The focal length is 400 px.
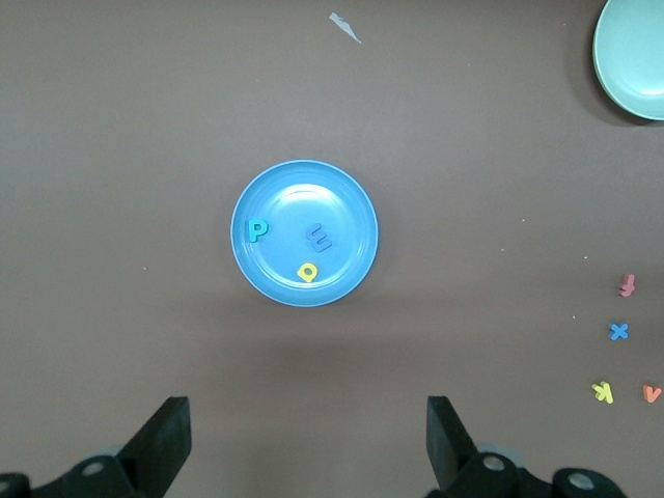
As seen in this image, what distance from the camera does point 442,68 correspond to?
53.8 centimetres

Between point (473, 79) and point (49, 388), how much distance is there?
2.452ft

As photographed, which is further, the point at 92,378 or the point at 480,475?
the point at 92,378

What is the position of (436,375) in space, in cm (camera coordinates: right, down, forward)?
(14.9, 17.9, 59.0)

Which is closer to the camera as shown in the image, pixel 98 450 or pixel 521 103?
pixel 521 103

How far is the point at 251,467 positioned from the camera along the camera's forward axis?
603 millimetres

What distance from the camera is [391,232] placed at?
0.56 m

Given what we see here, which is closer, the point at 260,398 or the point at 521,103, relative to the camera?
the point at 521,103

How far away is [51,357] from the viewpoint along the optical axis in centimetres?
57.9

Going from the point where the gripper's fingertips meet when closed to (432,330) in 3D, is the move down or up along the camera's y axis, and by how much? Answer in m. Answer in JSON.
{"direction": "down", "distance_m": 0.049}

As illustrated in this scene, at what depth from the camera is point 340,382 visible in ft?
1.93

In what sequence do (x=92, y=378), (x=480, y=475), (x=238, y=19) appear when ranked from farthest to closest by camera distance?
(x=92, y=378) → (x=238, y=19) → (x=480, y=475)

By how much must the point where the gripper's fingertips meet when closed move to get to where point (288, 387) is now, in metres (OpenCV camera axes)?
(-0.058, 0.134, 0.425)

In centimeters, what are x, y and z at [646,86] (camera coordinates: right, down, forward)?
(41.9, -22.5, 53.7)

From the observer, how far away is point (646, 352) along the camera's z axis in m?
0.59

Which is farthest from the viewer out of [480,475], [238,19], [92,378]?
[92,378]

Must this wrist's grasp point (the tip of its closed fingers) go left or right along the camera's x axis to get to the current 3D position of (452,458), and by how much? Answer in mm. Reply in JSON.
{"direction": "right", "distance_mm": 45}

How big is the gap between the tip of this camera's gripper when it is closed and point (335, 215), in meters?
0.41

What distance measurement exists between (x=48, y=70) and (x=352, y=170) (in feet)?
1.40

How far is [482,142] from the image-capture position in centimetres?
55.1

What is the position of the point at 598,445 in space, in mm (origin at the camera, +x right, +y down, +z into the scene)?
(401, 293, 607)

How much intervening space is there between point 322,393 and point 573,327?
1.249 ft

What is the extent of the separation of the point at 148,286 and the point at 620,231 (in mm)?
677

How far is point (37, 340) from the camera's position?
576mm

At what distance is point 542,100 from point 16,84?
27.89 inches

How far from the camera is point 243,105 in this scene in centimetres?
54.0

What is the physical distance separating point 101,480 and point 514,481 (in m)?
0.10
